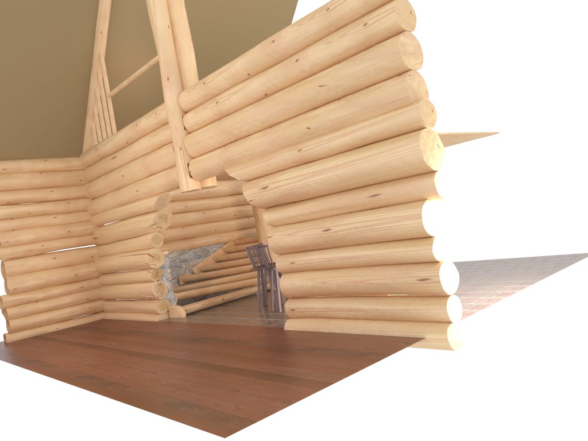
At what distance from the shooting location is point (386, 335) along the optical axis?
21.4 feet

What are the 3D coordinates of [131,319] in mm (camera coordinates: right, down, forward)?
(-3917, 2392, 12296)

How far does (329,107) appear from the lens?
6.93 m

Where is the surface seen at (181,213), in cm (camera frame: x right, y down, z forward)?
(-299, -18, 1354)

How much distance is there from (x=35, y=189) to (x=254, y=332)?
7988 millimetres

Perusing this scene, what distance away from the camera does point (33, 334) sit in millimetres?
12484

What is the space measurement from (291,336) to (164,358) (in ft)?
6.24

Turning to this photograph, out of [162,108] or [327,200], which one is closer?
[327,200]

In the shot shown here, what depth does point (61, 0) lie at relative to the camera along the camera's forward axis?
37.3ft

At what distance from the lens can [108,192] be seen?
42.3 feet

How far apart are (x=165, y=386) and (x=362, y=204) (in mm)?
3351

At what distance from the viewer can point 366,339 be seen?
6510mm

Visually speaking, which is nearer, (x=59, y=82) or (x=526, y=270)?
(x=526, y=270)

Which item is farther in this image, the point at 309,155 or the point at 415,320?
the point at 309,155

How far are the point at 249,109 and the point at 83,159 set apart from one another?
723 centimetres

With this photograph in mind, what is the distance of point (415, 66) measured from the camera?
617 centimetres

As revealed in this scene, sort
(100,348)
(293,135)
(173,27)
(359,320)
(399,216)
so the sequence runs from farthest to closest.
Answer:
(173,27) > (100,348) > (293,135) > (359,320) > (399,216)

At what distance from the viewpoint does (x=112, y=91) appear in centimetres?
1212

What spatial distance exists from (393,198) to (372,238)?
59 centimetres

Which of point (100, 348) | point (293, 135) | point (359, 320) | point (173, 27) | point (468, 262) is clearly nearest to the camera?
point (359, 320)

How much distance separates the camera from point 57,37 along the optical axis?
11.7m

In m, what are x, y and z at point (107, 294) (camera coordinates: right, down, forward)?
(-4.87, 1.94, 13.30)

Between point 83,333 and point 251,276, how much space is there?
4248 mm
